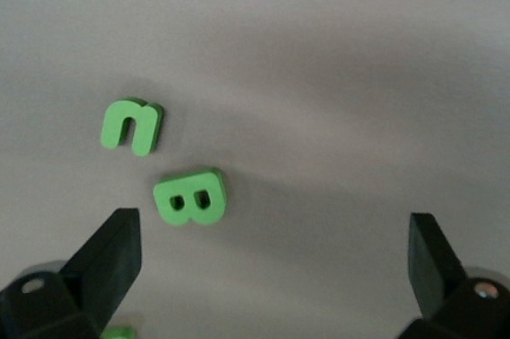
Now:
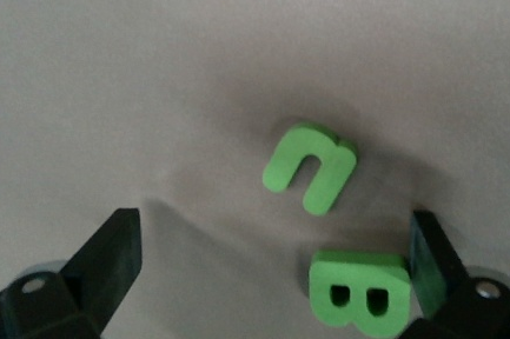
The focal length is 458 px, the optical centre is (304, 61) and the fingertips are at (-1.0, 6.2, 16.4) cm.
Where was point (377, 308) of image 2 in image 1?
[204, 204]
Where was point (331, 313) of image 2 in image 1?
[176, 216]
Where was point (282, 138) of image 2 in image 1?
[106, 111]
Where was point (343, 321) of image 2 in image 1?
[184, 219]
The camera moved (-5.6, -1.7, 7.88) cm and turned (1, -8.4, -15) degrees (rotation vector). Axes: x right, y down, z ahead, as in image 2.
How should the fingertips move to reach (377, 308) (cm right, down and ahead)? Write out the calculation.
Same point in image 1: (204, 204)
Lens distortion: small
With the camera's turn undone = (204, 204) rotated by (-1, 8.4, 15) degrees = (238, 187)
Disparity in x = 238 − 377 = -139 px
Pixels from centre = 238 − 304 = -66 px
Depth = (focal length × move right − pixels from centre × move ahead) ÷ disparity = (458 × (-5.6) − (-66) × 7.88) ÷ (-139) = (-2564.8 − (-520.08)) ÷ (-139) = -2044.72 ÷ (-139) = 14.7 cm
Right of the camera = (x − centre x) × depth ÷ focal length = (377 − 304) × 14.7 ÷ 458 = 2.3 cm
Down from the camera = (y − centre y) × depth ÷ focal length = (308 − 61) × 14.7 ÷ 458 = 7.9 cm
From the fingertips = (right, down, depth) − fingertips = (2.3, 7.9, 14.7) − (-1.0, 6.2, 16.4) = (3.3, 1.7, -1.7) cm
Between the fingers? maybe
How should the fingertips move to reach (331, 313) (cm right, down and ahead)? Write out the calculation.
Same point in image 1: (176, 216)
Lens distortion: small
With the camera's turn undone = (176, 216) rotated by (-1, 8.4, 15) degrees = (210, 190)
Disparity in y = 190 − 313 = -123 px
Pixels from centre = 190 − 61 = 129 px
Depth = (focal length × move down − pixels from centre × move ahead) ÷ disparity = (458 × (-1.7) − 129 × 7.88) ÷ (-123) = (-778.6 − 1016.52) ÷ (-123) = -1795.12 ÷ (-123) = 14.6 cm
Right of the camera = (x − centre x) × depth ÷ focal length = (331 − 304) × 14.6 ÷ 458 = 0.9 cm
Down from the camera = (y − centre y) × depth ÷ focal length = (313 − 61) × 14.6 ÷ 458 = 8.0 cm
From the fingertips = (right, down, depth) − fingertips = (0.9, 8.0, 14.6) − (-1.0, 6.2, 16.4) = (1.9, 1.8, -1.8) cm
Between the fingers? maybe
